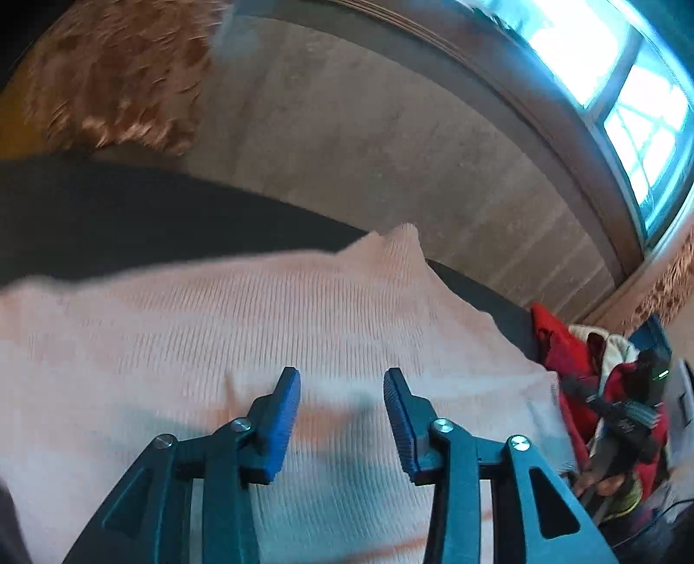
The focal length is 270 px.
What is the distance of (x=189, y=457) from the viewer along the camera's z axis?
0.060 meters

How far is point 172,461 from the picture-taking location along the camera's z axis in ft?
0.183

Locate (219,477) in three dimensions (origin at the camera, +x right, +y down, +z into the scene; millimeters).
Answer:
(-33, 49, 54)

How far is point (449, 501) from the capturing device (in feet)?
0.154

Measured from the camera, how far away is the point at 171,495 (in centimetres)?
4.5

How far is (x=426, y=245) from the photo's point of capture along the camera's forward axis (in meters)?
0.625

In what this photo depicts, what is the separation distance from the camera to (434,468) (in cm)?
6.4

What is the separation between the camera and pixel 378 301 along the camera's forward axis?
0.622ft

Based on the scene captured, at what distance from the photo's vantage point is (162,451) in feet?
0.186

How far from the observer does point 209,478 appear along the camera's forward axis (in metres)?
0.053
